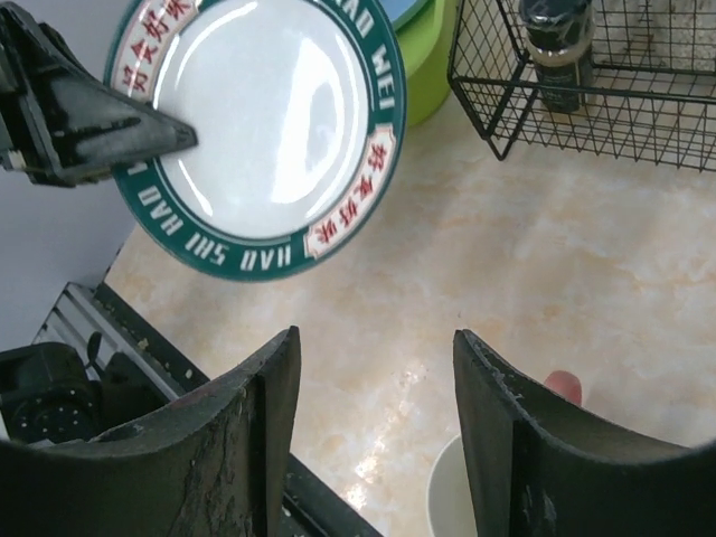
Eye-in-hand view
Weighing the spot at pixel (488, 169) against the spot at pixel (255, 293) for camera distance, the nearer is the spot at pixel (488, 169).
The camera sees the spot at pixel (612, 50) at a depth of thirty-eight centimetres.
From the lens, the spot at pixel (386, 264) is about forty-five centimetres away.
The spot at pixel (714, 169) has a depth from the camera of thirty-two centimetres.
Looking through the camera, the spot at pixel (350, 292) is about forty-six centimetres away.
